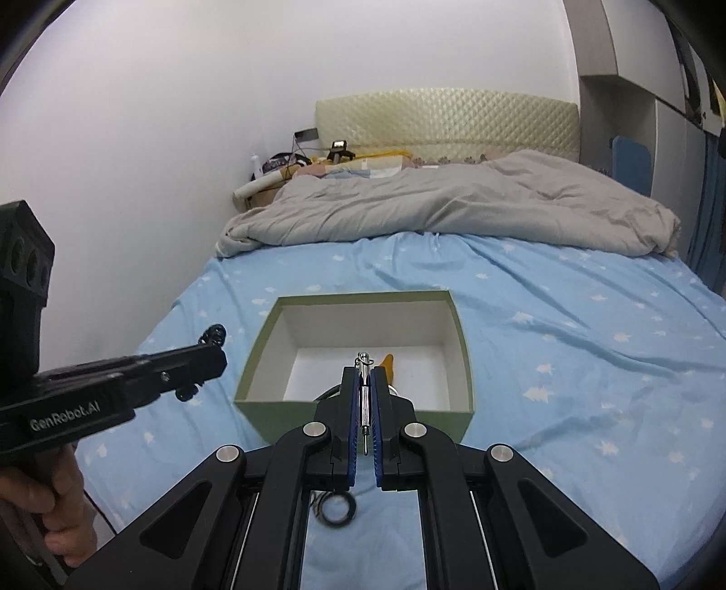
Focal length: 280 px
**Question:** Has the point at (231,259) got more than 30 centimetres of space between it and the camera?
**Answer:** Yes

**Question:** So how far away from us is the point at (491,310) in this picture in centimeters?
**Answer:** 44 centimetres

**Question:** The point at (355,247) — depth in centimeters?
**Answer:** 71 centimetres

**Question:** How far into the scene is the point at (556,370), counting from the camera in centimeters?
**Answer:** 33 centimetres

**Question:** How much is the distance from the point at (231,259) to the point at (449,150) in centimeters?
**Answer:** 140 centimetres

